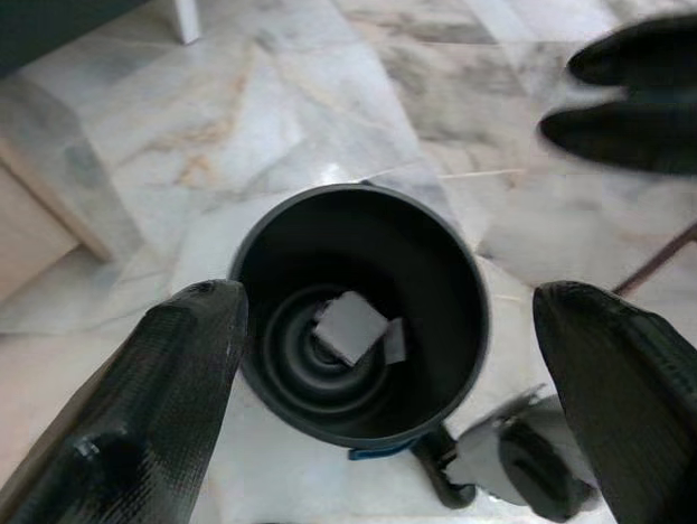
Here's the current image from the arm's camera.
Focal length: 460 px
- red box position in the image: No red box in this image
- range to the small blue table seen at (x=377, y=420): Small blue table not visible
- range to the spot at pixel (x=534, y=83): 1.074 meters
